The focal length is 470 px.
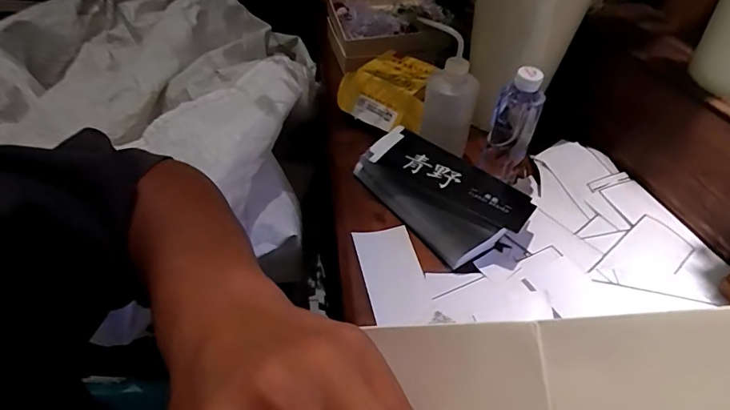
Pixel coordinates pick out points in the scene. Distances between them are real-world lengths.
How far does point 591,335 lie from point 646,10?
773 millimetres

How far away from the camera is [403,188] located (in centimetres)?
61.7

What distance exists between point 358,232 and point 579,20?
1.400 ft

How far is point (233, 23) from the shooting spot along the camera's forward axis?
771mm

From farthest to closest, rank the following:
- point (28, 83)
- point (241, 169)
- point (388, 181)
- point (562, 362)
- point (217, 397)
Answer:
point (28, 83)
point (388, 181)
point (241, 169)
point (562, 362)
point (217, 397)

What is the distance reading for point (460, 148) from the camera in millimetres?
688

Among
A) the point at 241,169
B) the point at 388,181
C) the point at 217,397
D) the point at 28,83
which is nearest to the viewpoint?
the point at 217,397

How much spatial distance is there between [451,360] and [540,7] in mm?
556

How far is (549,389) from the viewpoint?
0.190 m

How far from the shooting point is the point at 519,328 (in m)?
0.193

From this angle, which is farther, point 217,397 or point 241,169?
point 241,169

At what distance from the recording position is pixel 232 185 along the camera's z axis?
21.22 inches

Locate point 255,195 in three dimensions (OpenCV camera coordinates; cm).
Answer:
(-14.1, -1.2, 60.4)

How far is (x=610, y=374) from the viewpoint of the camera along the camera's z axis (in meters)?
0.181

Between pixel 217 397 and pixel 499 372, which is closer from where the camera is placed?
pixel 217 397

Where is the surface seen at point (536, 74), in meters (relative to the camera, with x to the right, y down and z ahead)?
(0.209, -0.159, 0.567)

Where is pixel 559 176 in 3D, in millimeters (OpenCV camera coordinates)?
(285, -42, 686)

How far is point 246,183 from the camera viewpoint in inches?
22.31

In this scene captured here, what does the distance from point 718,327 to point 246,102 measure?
1.837 ft

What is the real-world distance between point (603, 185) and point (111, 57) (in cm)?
78.6

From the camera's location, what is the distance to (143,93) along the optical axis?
635 millimetres

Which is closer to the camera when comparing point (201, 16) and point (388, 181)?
point (388, 181)

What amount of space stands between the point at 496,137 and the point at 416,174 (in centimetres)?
12.3
